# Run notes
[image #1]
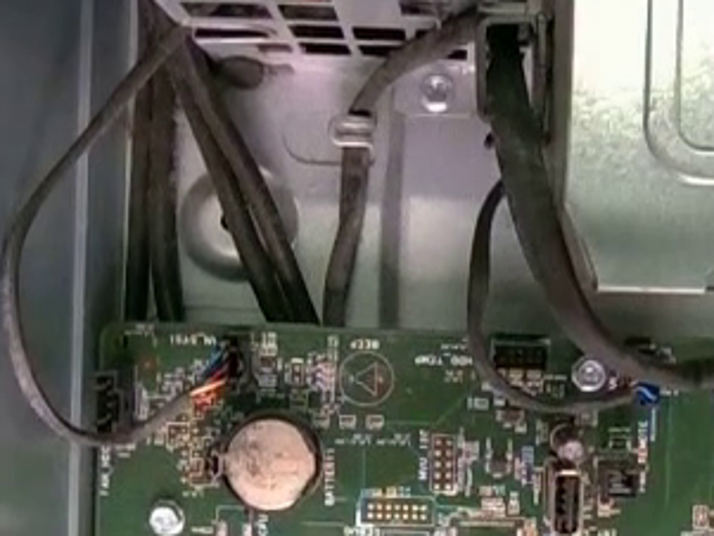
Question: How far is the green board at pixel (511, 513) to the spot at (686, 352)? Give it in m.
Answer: 0.055

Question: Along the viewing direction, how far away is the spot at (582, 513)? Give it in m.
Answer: 0.207

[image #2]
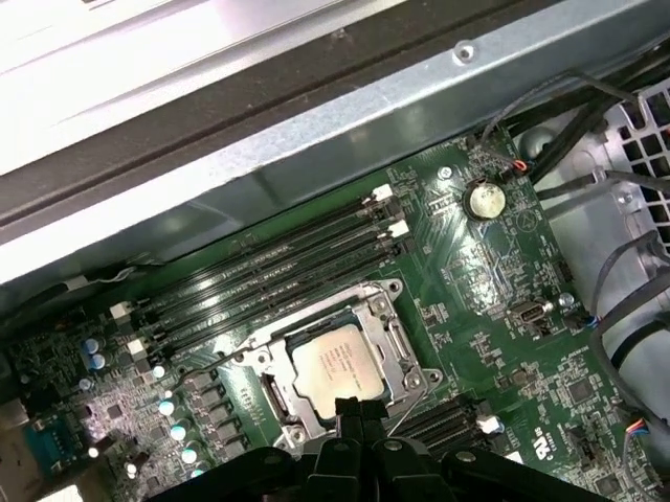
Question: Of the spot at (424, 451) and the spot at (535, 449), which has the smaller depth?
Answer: spot at (424, 451)

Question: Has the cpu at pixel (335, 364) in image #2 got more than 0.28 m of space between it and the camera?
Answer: No

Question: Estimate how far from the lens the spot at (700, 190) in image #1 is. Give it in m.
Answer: 0.127

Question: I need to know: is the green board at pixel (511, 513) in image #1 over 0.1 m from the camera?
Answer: Yes

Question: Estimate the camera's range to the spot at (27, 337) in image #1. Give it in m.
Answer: 0.190

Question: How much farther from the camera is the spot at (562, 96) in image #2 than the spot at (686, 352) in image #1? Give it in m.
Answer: 0.044

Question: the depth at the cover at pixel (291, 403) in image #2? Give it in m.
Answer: 0.222

